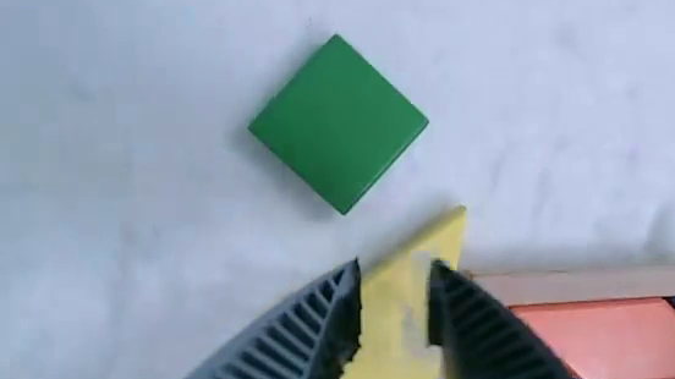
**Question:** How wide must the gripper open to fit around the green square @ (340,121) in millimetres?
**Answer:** I'd say 35 mm.

